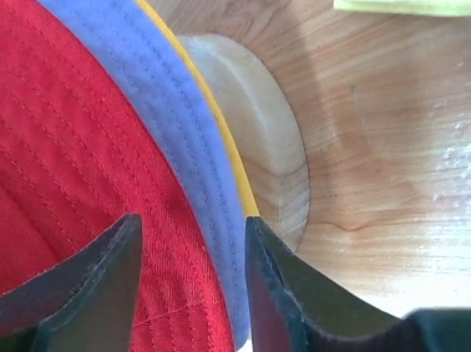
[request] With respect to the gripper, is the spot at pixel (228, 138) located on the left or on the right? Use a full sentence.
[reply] With the gripper as reference, the spot at pixel (228, 138) sits to the right.
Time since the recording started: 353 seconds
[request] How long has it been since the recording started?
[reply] 353 seconds
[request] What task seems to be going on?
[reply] Handling or stacking soft cloth items
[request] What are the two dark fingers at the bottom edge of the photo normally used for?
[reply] They are used for gripping and picking things up.
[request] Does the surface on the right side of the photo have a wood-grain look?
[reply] Yes, it has a wood-grain look.
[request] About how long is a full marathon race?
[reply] About 42 kilometres (26 miles)
